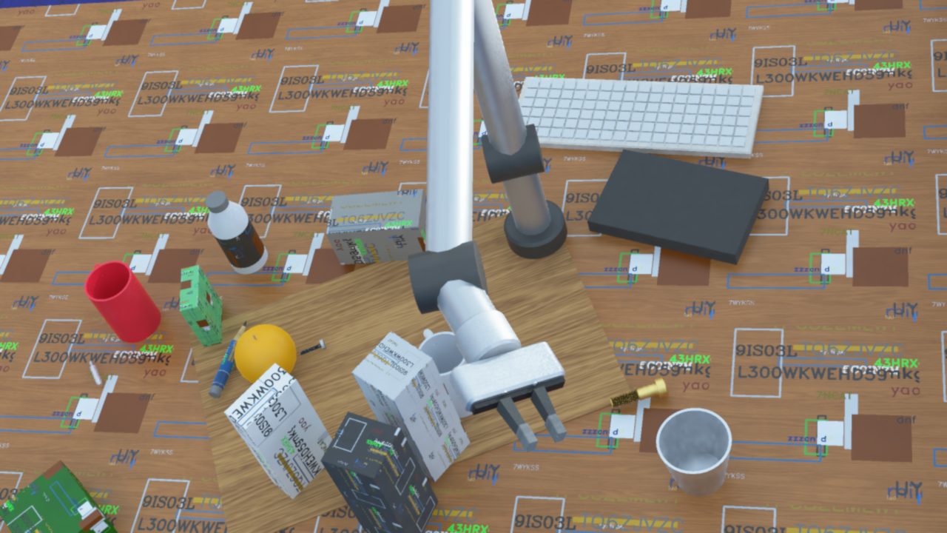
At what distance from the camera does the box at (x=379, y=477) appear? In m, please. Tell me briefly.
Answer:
Maybe 1.56 metres.
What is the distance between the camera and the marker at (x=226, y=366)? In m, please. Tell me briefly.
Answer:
Depth: 1.90 metres.
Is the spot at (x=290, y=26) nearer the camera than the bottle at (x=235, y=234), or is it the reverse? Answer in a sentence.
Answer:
The bottle at (x=235, y=234) is the nearer one.
